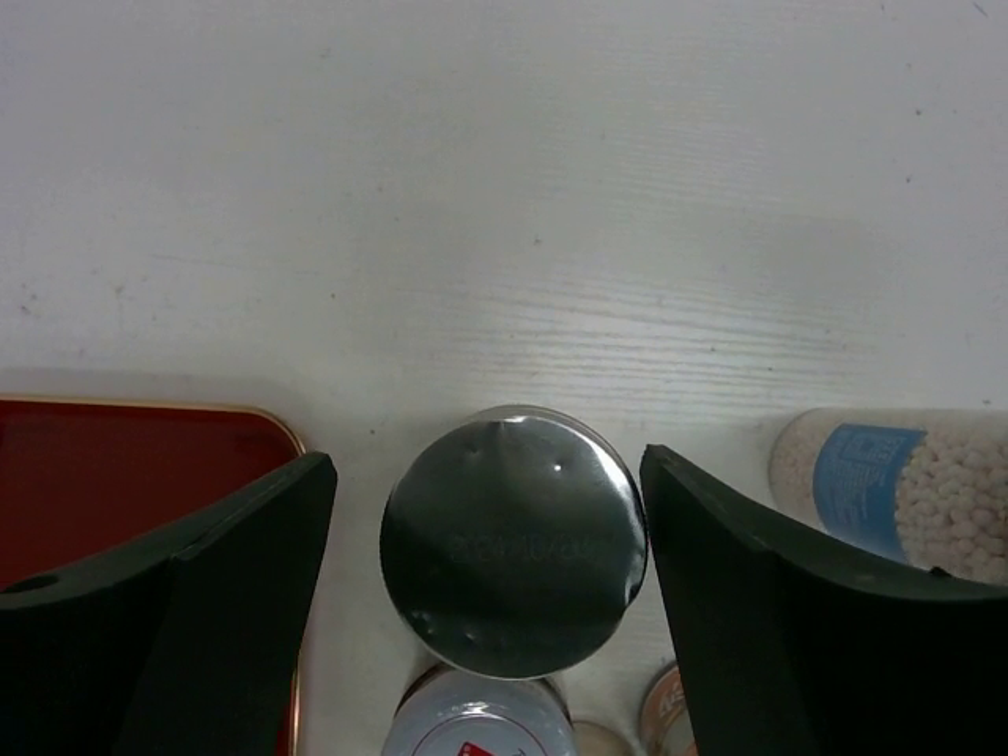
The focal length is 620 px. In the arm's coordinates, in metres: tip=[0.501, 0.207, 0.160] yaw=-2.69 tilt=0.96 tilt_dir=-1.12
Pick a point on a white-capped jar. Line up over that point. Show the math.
White-capped jar: at (452, 712)
Spot straight below the gripper: (486, 463)
Offset right in the image ≈ -0.013 m
Offset up in the image ≈ -0.075 m
Image right, in the arm's axes = (cos(yaw), sin(yaw)) = (cos(-2.69), sin(-2.69)) = (-0.900, -0.436)
Image up, in the arm's axes = (-sin(yaw), cos(yaw)) = (0.436, -0.900)
Move = offset right × image right + offset up × image up = -0.013 × (-0.900, -0.436) + (-0.075) × (0.436, -0.900) = (-0.021, 0.073) m
New position = tip + move = (0.501, 0.207) + (-0.021, 0.073) = (0.480, 0.280) m
Length of the move = √((-0.021)² + 0.073²) = 0.076 m
Lined up to begin with (within 0.02 m)? 0.076 ≥ 0.02, so no
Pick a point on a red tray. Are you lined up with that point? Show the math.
Red tray: at (96, 473)
Spot straight below the gripper: (486, 463)
Offset right in the image ≈ -0.183 m
Offset up in the image ≈ -0.006 m
Image right, in the arm's axes = (cos(yaw), sin(yaw)) = (cos(-2.69), sin(-2.69)) = (-0.900, -0.436)
Image up, in the arm's axes = (-sin(yaw), cos(yaw)) = (0.436, -0.900)
Move = offset right × image right + offset up × image up = -0.183 × (-0.900, -0.436) + (-0.006) × (0.436, -0.900) = (0.162, 0.085) m
New position = tip + move = (0.501, 0.207) + (0.162, 0.085) = (0.663, 0.292) m
Length of the move = √(0.162² + 0.085²) = 0.183 m
Lined up (within 0.02 m)? 0.183 ≥ 0.02, so no
